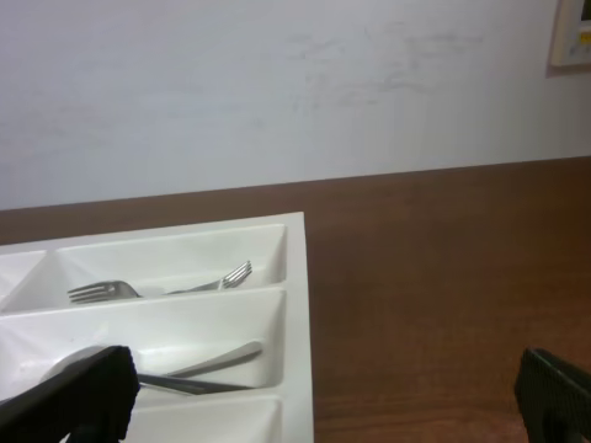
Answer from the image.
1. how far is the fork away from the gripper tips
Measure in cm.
35.3 centimetres
